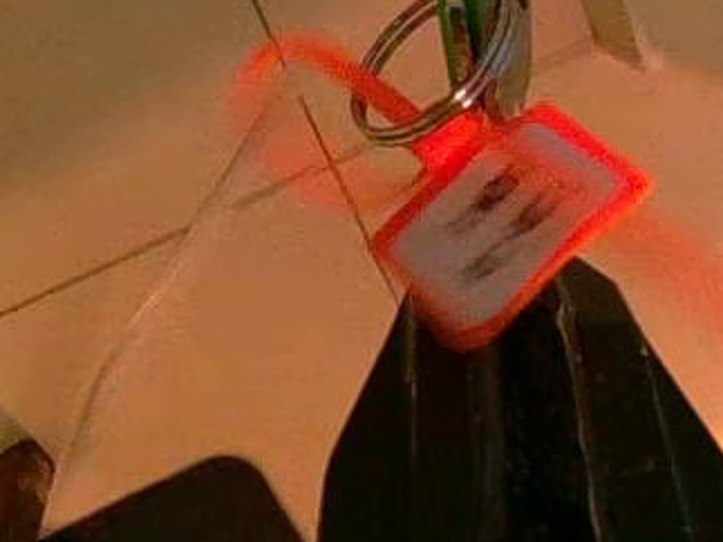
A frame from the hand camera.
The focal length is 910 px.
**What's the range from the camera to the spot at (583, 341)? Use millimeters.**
79 millimeters

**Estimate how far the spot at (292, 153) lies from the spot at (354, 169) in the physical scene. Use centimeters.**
5.5 centimeters

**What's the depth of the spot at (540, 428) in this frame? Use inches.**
3.0 inches

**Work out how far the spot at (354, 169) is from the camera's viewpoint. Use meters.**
0.775 meters

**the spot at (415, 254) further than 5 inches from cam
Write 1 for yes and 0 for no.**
0

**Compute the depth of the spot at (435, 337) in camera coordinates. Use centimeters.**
8.2 centimeters

